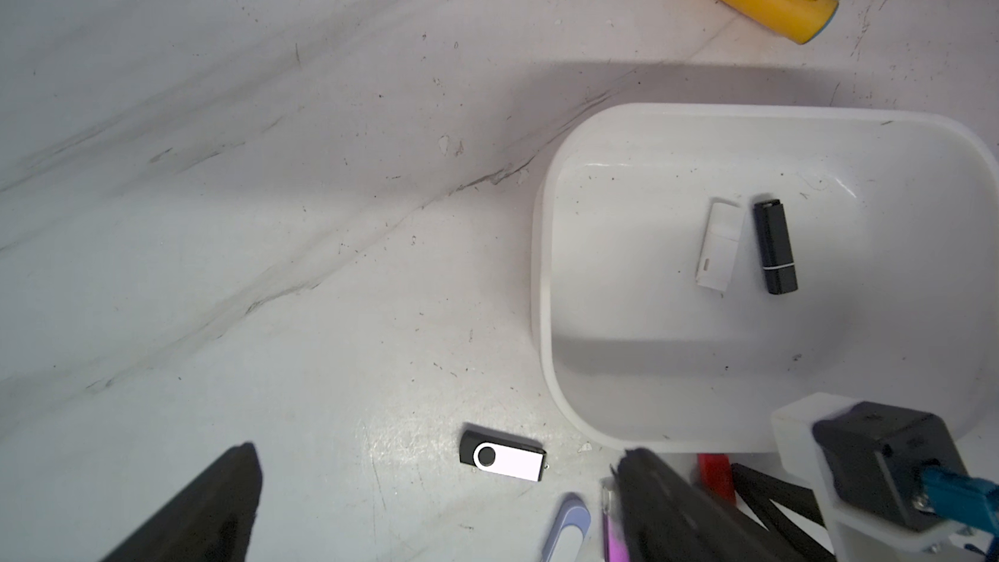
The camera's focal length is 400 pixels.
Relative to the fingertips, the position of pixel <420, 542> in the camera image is lower.
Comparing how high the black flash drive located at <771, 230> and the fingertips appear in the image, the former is higher.
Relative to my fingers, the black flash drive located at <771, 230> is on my right.
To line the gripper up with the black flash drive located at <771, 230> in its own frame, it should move 0.211 m right and 0.021 m down.
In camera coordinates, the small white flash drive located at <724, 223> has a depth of 0.262 m.
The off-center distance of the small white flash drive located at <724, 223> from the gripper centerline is 0.182 m right.
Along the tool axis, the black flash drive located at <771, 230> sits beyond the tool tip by 0.173 m.
